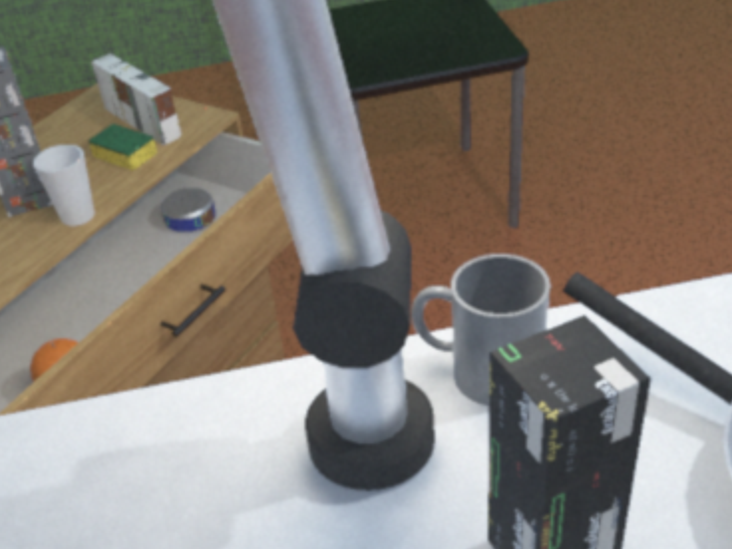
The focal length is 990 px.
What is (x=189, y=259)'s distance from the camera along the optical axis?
1.34 meters

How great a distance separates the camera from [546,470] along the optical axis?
1.921 feet

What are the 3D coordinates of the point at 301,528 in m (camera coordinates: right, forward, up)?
(-0.050, 0.749, -0.195)

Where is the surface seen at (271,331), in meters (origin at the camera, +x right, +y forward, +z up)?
(-0.177, 1.843, -0.106)

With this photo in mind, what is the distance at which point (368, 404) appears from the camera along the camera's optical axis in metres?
0.74

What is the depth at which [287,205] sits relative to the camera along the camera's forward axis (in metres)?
0.64

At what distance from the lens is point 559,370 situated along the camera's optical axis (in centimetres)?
58.8

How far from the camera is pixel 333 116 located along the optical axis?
0.60 meters

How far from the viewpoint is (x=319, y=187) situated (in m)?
0.62

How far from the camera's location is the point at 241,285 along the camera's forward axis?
1.47 m

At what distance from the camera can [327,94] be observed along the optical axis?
1.928 feet
